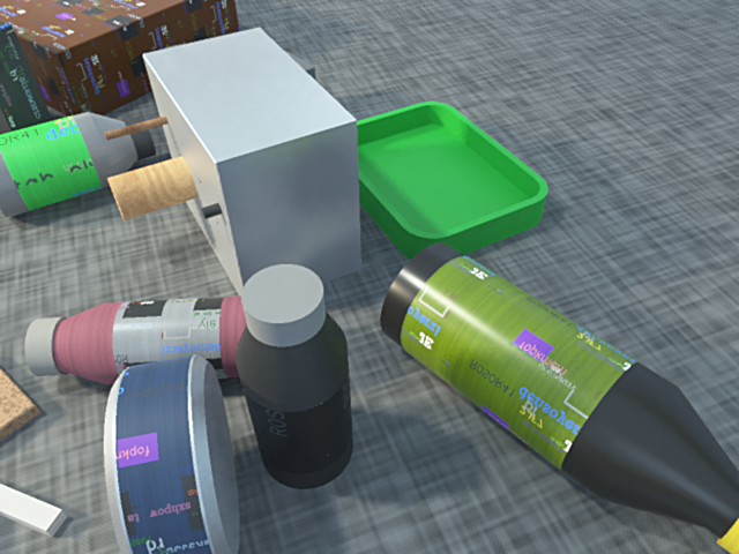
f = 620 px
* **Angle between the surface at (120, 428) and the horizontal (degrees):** 8
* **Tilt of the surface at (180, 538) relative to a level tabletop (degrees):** 67
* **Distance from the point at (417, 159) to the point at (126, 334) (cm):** 25
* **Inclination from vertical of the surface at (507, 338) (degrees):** 63
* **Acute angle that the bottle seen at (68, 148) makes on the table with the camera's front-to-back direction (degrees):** 60
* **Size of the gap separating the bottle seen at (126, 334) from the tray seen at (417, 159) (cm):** 10
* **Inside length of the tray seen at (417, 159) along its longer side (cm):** 14
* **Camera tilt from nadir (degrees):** 45
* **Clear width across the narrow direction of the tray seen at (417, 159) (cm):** 10
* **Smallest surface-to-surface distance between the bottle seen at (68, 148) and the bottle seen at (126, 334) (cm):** 12
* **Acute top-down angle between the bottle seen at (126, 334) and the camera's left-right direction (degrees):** 3
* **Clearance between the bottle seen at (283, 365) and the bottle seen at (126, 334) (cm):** 2
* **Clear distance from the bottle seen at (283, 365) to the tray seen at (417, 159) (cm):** 12
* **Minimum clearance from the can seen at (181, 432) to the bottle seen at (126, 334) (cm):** 2
